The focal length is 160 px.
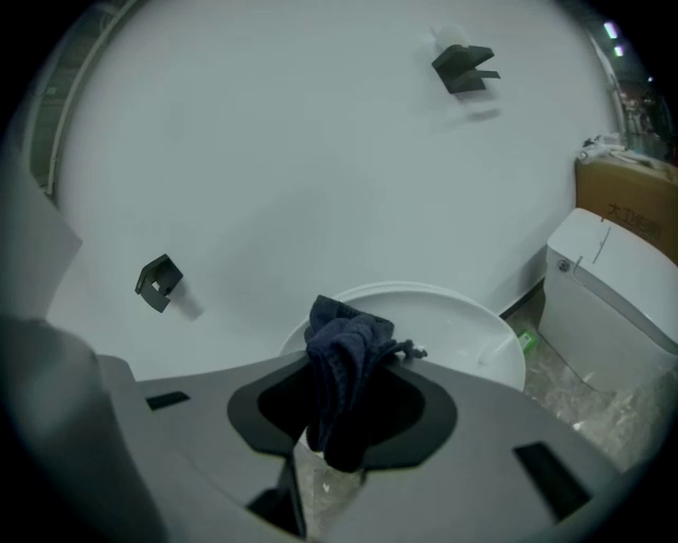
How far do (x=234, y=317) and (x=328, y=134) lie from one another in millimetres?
627

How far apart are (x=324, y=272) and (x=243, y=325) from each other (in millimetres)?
378

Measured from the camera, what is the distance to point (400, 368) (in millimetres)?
76

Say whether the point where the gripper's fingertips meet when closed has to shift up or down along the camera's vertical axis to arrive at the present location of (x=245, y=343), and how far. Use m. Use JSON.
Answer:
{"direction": "down", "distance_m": 0.230}

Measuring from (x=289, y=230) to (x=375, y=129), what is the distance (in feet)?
1.043

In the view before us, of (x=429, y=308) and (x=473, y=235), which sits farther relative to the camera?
(x=473, y=235)

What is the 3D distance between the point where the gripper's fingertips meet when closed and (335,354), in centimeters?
2.4

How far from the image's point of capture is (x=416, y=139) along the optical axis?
0.298m

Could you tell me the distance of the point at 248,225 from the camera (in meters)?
0.369

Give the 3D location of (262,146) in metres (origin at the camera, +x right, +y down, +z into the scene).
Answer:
(-0.184, -0.291, 0.289)

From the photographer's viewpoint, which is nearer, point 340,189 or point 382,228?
point 340,189

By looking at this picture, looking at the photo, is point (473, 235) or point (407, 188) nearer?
point (407, 188)

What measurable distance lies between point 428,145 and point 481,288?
0.535 m

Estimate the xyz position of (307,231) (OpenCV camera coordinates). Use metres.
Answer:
(-0.087, -0.105, 0.390)

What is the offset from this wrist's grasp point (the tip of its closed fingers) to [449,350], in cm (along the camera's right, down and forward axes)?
(10.5, 1.8, 1.6)

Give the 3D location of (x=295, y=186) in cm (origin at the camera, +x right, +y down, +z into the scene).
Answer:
(-11.0, -20.3, 33.8)

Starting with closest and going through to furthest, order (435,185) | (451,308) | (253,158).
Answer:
(451,308) < (253,158) < (435,185)

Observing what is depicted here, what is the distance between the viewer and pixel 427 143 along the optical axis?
11.88 inches

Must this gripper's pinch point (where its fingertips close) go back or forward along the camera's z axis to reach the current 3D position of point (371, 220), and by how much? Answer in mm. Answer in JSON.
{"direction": "forward", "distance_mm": 280}

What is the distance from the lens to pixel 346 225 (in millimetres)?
389

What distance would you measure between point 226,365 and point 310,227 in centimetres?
81.1

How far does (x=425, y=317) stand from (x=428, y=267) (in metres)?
0.389

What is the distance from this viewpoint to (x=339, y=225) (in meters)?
0.388

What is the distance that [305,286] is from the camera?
46.2cm

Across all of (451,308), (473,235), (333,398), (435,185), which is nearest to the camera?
(333,398)

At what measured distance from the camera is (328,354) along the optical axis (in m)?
0.083

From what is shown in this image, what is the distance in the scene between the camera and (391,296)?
0.126 meters
